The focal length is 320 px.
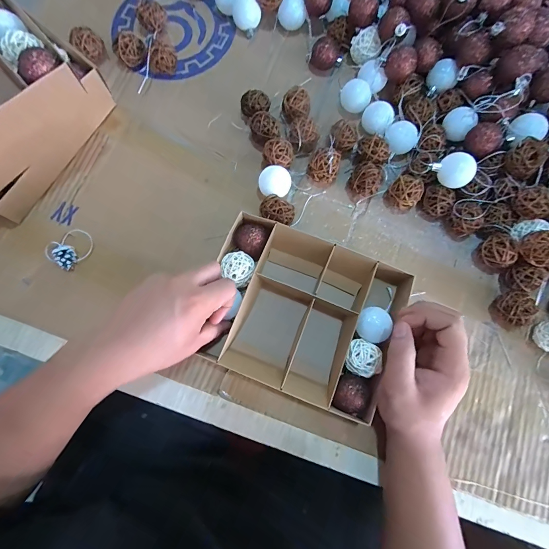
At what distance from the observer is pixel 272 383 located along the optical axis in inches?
13.18

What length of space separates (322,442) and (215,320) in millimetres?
179

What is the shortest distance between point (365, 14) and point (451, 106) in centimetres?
16.2

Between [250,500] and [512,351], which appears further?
[250,500]

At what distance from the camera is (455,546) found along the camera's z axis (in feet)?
0.941

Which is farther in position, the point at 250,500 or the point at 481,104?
the point at 250,500

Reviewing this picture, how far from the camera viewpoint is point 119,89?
43.9 centimetres

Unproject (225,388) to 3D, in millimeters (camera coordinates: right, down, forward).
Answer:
(-54, 127, 353)

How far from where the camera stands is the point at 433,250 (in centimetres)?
38.9

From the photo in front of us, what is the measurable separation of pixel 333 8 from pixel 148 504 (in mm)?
700

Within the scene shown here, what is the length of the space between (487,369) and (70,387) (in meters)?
0.428

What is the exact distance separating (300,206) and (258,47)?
255 mm

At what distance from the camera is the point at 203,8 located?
466 mm

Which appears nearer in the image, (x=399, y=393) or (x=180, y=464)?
(x=399, y=393)

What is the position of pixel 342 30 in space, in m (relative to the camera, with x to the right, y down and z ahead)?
(0.091, -0.330, 0.427)

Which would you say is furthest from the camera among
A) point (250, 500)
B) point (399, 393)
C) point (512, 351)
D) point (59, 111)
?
point (250, 500)

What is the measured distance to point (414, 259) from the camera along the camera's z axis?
1.272ft

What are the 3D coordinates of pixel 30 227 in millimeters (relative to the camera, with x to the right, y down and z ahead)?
(-300, -58, 390)

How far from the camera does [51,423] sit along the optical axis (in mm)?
271

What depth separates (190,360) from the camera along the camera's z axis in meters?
0.360

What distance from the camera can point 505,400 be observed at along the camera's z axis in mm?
356

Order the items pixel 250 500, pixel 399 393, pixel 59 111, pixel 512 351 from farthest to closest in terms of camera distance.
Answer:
pixel 250 500 → pixel 512 351 → pixel 59 111 → pixel 399 393

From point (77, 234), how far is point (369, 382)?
0.375 metres
